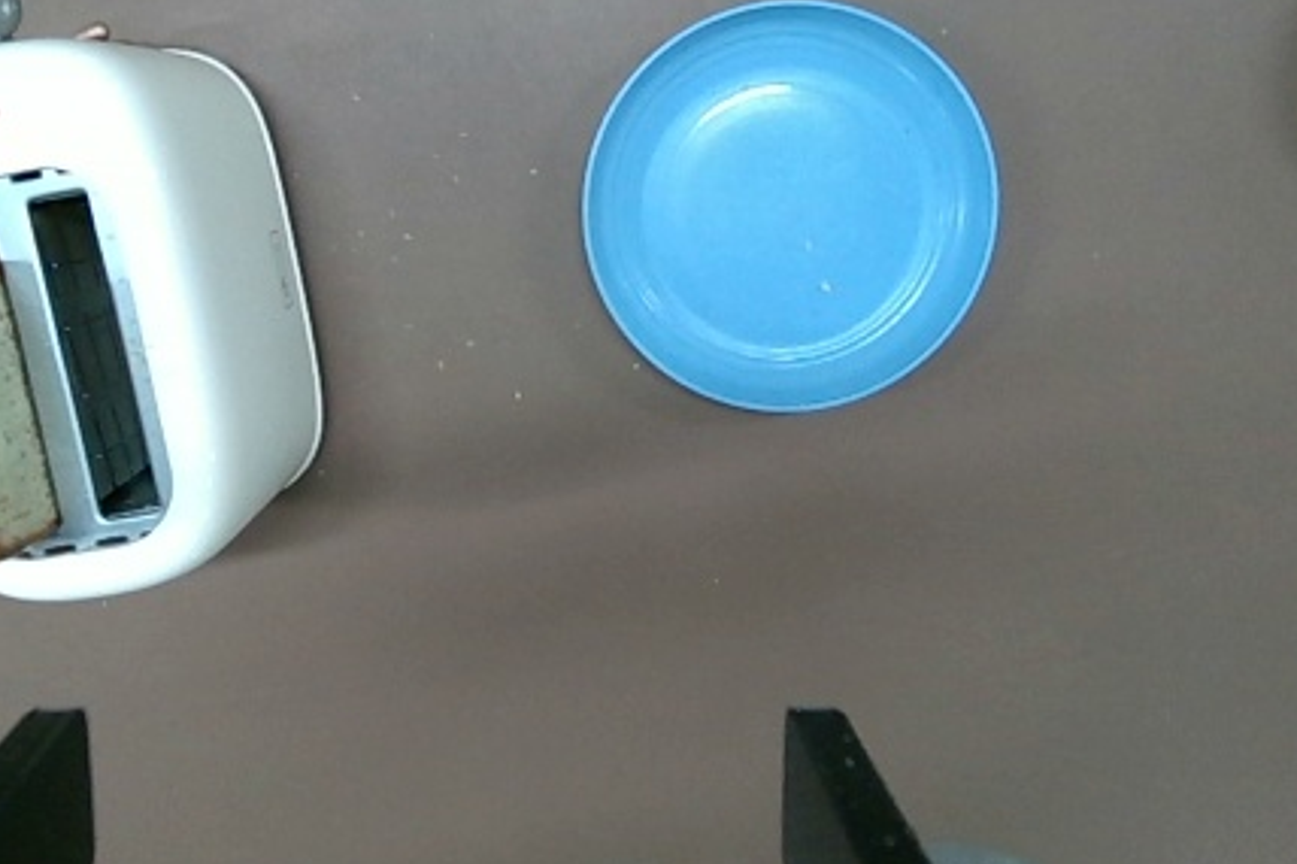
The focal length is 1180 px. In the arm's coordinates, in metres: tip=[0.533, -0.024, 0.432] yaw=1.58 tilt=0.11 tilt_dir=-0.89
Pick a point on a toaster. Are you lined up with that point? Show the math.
Toaster: at (98, 310)
Going straight down, the gripper lands at: (569, 275)
Offset right in the image ≈ -0.192 m
Offset up in the image ≈ 0.005 m (measured parallel to the ground, though from here the point appears below the landing spot)
Image right, in the arm's axes = (cos(yaw), sin(yaw)) = (cos(1.58), sin(1.58)) = (-0.009, 1.000)
Image up, in the arm's axes = (-sin(yaw), cos(yaw)) = (-1.000, -0.009)
Move = offset right · image right + offset up · image up = -0.192 · (-0.009, 1.000) + 0.005 · (-1.000, -0.009) = (-0.003, -0.192) m
New position = tip + move = (0.533, -0.024) + (-0.003, -0.192) = (0.530, -0.216) m
Length of the move = √((-0.003)² + (-0.192)²) = 0.192 m
Lined up (within 0.02 m)? 0.192 ≥ 0.02, so no
